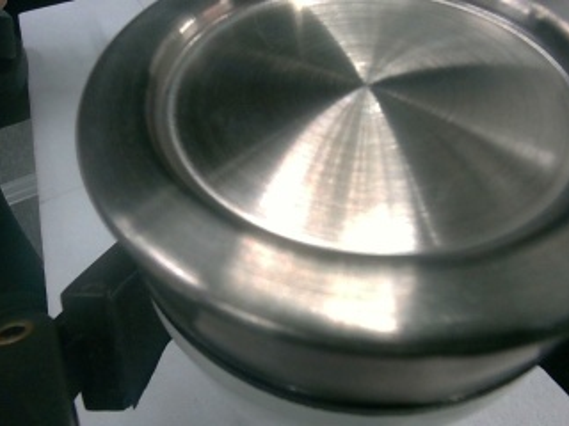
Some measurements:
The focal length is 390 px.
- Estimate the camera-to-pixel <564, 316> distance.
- About 2.0 in from the camera.
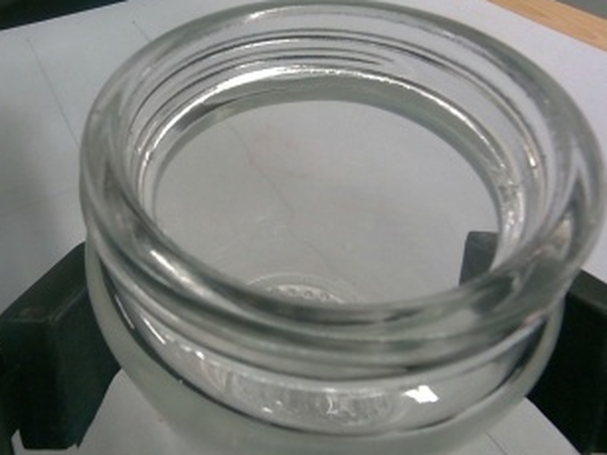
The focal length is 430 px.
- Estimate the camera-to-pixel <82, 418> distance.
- About 2.7 in from the camera.
